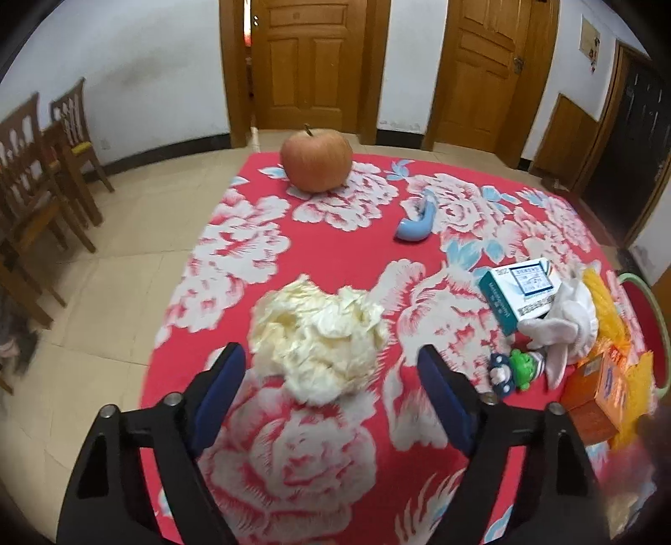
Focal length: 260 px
Input: Next: the crumpled cream paper wad at (321, 338) or the teal-and-white box at (518, 291), which is closer to the camera?
Output: The crumpled cream paper wad.
Input: From the teal-and-white box at (518, 291), how far is the crumpled cream paper wad at (321, 338)?
Output: Approximately 153 millimeters.
Input: Would you say the red floral tablecloth at (319, 252) lies more than 90 millimeters from where the camera is? Write 1 for yes and 0 for no.
Output: 1
Input: Guess how far the apple at (317, 159) is from the lens.
Output: Approximately 211 millimeters.
Input: Straight-line distance, the surface at (367, 96) to the red floral tablecloth at (319, 252)?
Output: Approximately 1632 millimeters.
Input: Quick one: the small green frog toy at (520, 369) or the surface at (367, 96), which is farther out from the camera?
Output: The surface at (367, 96).
Input: So which is further, the surface at (300, 322) or the surface at (183, 123)?
Output: The surface at (183, 123).
Input: From the camera, how far is the surface at (428, 70)?
Output: Approximately 1153 millimeters.
